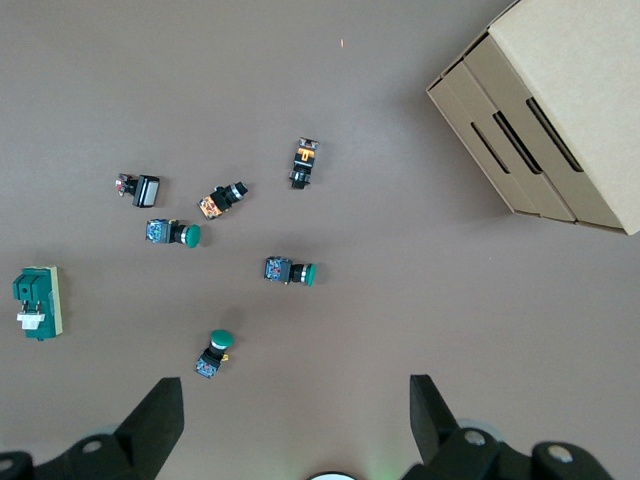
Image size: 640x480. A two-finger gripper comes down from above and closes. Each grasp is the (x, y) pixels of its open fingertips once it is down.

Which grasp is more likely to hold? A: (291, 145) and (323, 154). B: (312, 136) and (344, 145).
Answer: A

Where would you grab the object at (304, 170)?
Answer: [[289, 160], [318, 170]]

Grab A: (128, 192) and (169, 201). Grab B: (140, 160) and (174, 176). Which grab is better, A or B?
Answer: A

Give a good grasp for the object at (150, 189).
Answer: [[145, 168], [152, 213]]

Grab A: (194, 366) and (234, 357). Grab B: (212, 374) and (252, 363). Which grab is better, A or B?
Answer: A

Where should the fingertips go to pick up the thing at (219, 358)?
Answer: [[200, 339], [237, 359]]

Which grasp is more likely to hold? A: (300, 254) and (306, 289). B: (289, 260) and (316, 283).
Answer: A

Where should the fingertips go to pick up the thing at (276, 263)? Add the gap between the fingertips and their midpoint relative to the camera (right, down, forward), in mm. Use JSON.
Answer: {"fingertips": [[264, 266], [317, 276]], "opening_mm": 89, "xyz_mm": [-52, 49, 639]}

